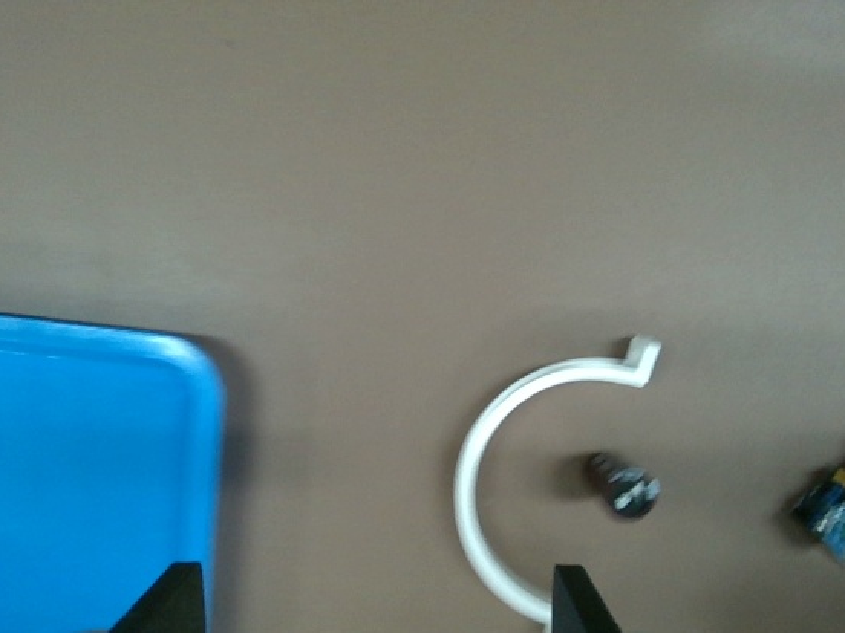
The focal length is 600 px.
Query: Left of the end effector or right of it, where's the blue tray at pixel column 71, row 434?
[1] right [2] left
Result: 2
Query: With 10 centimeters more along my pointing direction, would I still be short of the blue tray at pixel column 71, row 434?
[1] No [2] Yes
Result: 2
